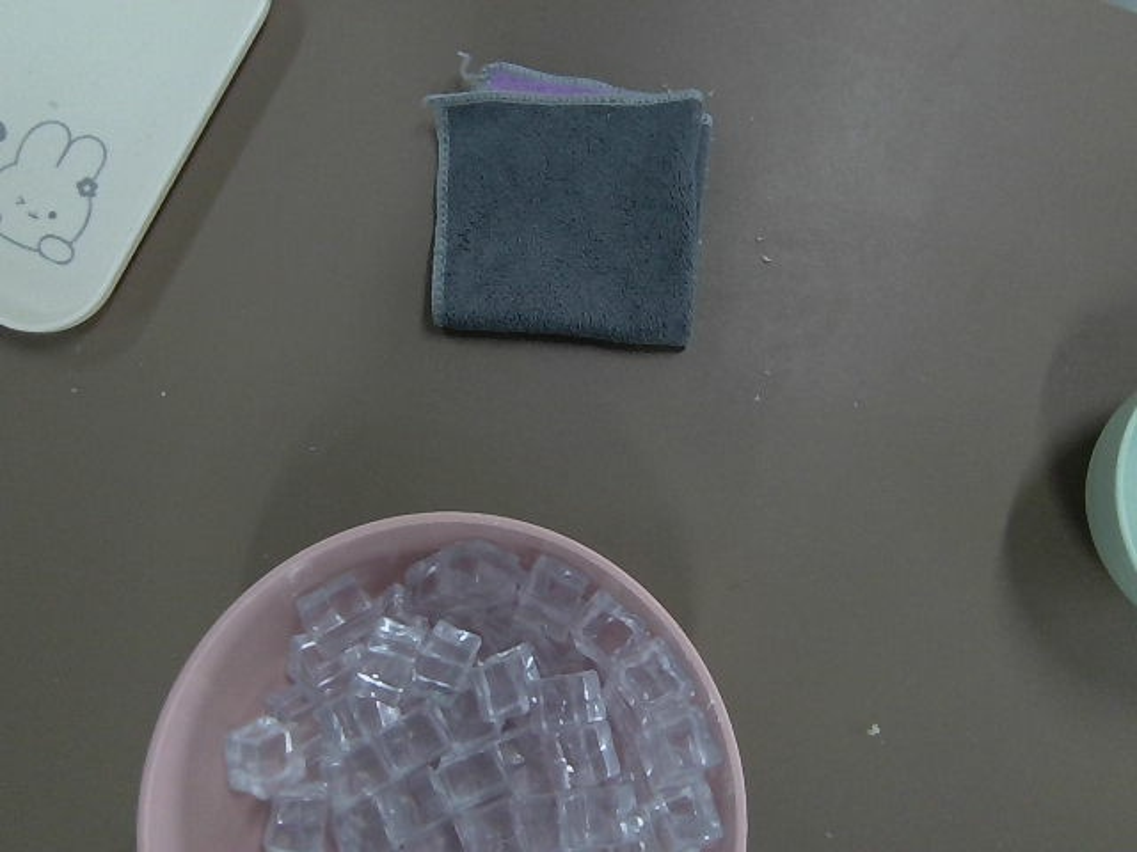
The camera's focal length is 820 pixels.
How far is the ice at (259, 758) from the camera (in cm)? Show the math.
Actual size ≈ 2.8 cm
Opposite edges: (242, 728), (278, 791)
Size in pixels = sqrt((278 - 242)^2 + (791 - 728)^2) = 73 px
Depth = focal length * actual size / size in pixels = 820 * 2.8 / 73 = 31.5 cm
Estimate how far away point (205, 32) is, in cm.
40.8
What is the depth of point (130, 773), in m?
0.362
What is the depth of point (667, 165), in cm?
39.0
